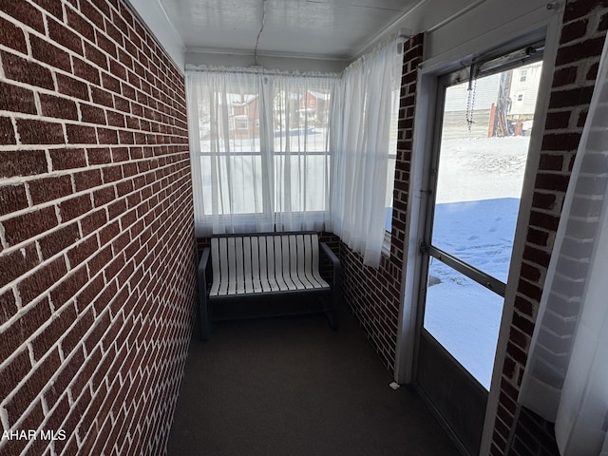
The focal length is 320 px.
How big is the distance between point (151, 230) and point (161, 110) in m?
0.79

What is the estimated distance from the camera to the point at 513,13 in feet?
4.12

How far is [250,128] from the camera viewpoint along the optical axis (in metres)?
3.01

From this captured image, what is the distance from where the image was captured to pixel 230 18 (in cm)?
214

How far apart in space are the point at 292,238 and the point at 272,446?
1.80 metres

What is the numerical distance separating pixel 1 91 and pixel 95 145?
424 mm

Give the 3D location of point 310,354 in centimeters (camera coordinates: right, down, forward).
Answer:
(5, 102, 260)

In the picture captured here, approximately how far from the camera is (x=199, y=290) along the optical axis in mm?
2604

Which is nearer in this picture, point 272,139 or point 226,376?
point 226,376

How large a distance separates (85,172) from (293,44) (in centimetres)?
225

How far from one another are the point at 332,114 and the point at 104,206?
7.95 ft

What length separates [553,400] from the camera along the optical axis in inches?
43.7

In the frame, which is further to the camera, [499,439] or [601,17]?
[499,439]

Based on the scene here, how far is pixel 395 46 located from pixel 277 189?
164 cm

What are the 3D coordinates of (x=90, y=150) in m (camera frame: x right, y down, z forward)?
(-0.68, -0.25, 1.04)

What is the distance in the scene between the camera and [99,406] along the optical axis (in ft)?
3.44

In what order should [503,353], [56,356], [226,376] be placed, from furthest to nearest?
[226,376] → [503,353] → [56,356]

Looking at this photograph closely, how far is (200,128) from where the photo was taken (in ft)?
9.69

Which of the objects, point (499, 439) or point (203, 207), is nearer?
point (499, 439)

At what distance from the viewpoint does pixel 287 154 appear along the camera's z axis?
10.2 feet

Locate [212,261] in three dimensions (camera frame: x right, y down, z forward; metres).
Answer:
(-0.89, 0.33, 3.12)

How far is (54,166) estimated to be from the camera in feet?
2.74

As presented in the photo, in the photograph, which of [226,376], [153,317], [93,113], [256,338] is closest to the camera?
[93,113]
